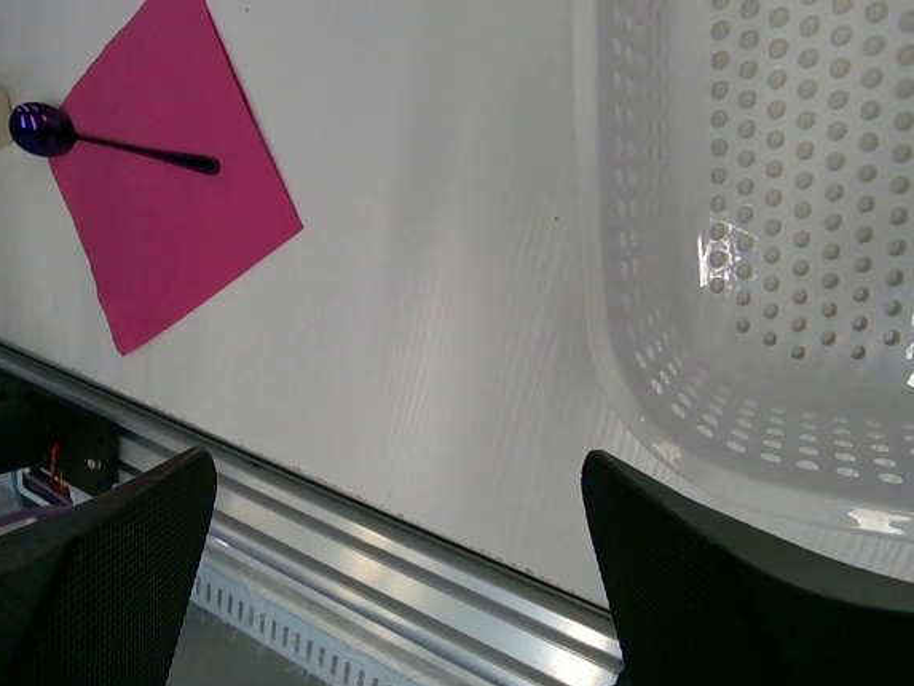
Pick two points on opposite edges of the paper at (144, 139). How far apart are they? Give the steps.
Real span ~ 20.1 cm
Opposite edges: (105, 48), (213, 295)
Span in pixels = sqrt((213 - 105)**2 + (295 - 48)**2) = 270 px
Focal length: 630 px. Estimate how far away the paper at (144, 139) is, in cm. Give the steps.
Distance = focal length * real span / span in pixels = 630 * 20.1 / 270 = 46.9 cm
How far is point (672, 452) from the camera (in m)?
0.219
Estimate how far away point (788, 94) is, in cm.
25.4
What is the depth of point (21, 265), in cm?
54.3
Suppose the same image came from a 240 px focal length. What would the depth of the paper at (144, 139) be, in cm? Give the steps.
Distance = focal length * real span / span in pixels = 240 * 20.1 / 270 = 17.9 cm
